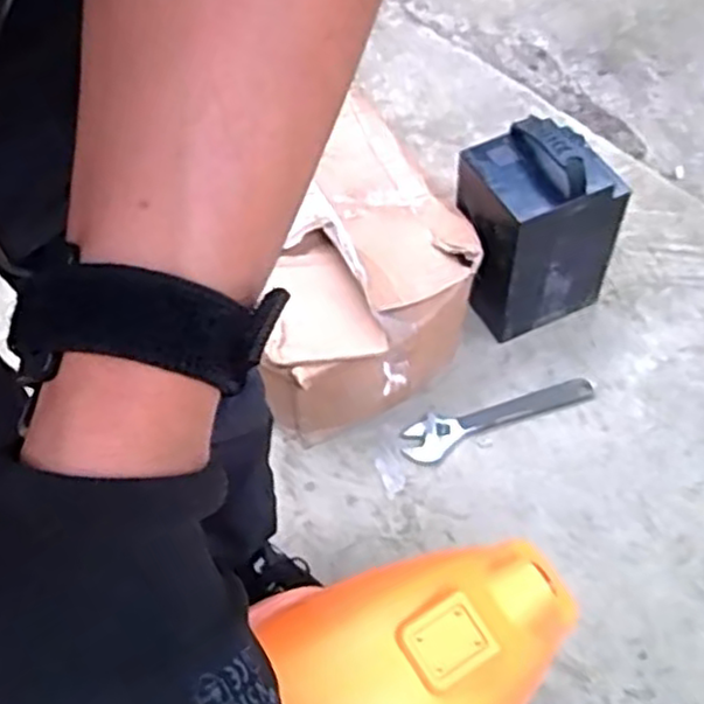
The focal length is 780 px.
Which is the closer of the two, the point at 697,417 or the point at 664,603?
the point at 664,603

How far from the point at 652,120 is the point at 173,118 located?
4.806 ft

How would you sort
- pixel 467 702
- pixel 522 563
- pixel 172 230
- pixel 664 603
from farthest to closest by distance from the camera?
1. pixel 664 603
2. pixel 522 563
3. pixel 467 702
4. pixel 172 230

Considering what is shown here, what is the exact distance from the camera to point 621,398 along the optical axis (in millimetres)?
1140

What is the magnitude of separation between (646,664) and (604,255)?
564 mm

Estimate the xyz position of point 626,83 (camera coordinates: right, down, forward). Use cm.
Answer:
(52.2, -51.0, 152.5)

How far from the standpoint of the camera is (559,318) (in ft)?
4.032

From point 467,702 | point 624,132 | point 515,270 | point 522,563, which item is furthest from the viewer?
point 624,132

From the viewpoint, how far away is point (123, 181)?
0.182 metres

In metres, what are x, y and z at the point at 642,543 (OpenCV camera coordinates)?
(0.377, 0.249, 1.019)

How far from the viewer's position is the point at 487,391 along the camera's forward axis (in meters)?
1.157

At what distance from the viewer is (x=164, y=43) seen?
0.179 meters

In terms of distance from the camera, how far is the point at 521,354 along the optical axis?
3.910 feet

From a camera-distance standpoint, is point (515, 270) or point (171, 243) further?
point (515, 270)

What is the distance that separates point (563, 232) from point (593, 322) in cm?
21.9

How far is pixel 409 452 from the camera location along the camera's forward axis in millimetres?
1107

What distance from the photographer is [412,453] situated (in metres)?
1.106

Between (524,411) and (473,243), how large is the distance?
0.262 metres

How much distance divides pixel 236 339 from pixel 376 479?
91.9 centimetres

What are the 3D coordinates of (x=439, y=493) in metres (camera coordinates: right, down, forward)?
(0.120, 0.194, 1.074)

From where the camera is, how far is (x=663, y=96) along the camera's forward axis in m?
1.495

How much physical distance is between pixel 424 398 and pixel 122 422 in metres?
0.983

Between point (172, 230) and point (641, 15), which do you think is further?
point (641, 15)
